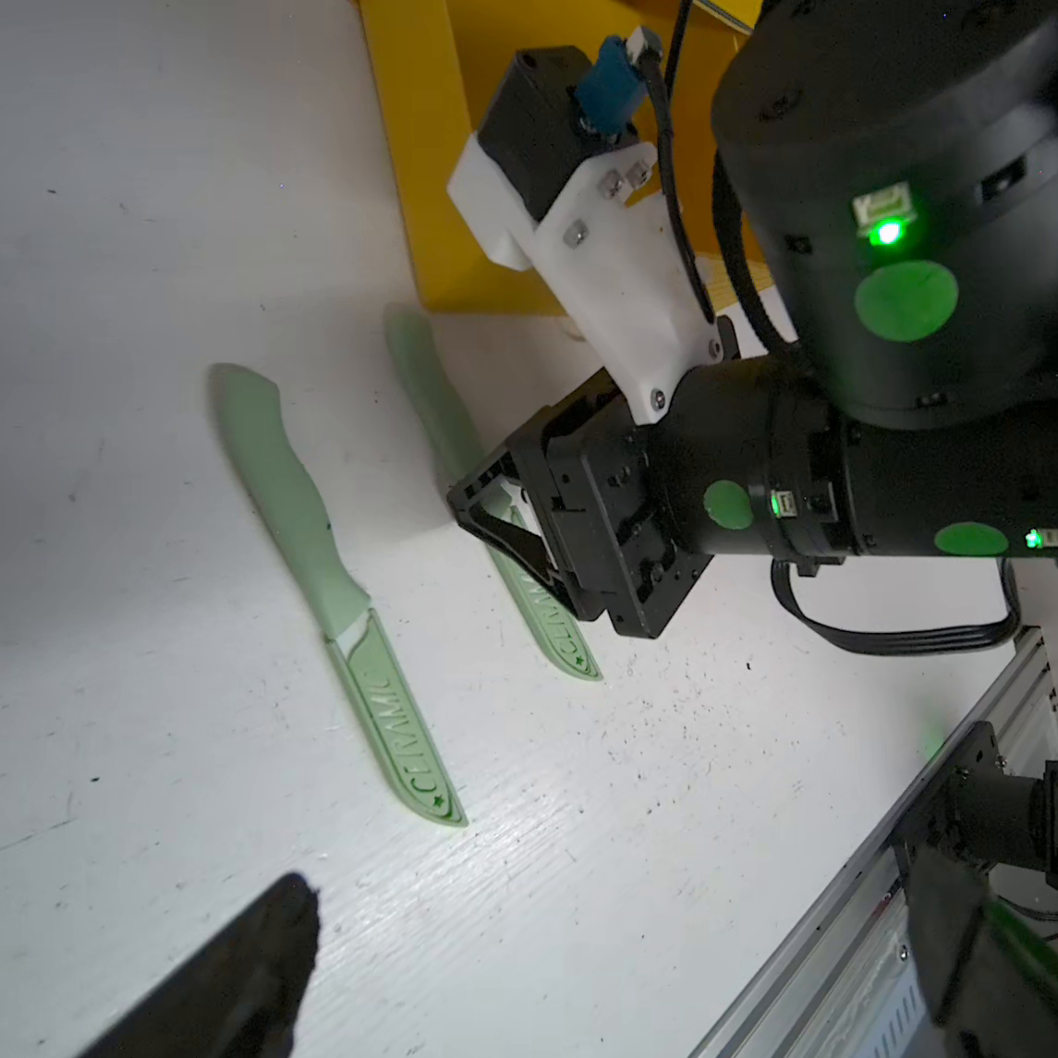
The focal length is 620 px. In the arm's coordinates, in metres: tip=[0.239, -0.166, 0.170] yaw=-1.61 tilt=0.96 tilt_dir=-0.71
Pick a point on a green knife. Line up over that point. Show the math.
Green knife: at (242, 395)
Going straight down, the gripper lands at: (307, 783)
Gap right in the picture ≈ -0.035 m
Gap up in the picture ≈ 0.122 m
Picture right, in the arm's axes = (cos(yaw), sin(yaw)) = (cos(-1.61), sin(-1.61)) = (-0.039, -0.999)
Picture up, in the arm's axes = (-sin(yaw), cos(yaw)) = (0.999, -0.039)
Move = gap right × picture right + gap up × picture up = -0.035 × (-0.039, -0.999) + 0.122 × (0.999, -0.039) = (0.123, 0.030) m
Goal = tip + move = (0.239, -0.166) + (0.123, 0.030) = (0.362, -0.136) m
Distance to move = √(0.123² + 0.030²) = 0.127 m
Lined up to begin with (within 0.02 m)? 0.127 ≥ 0.02, so no
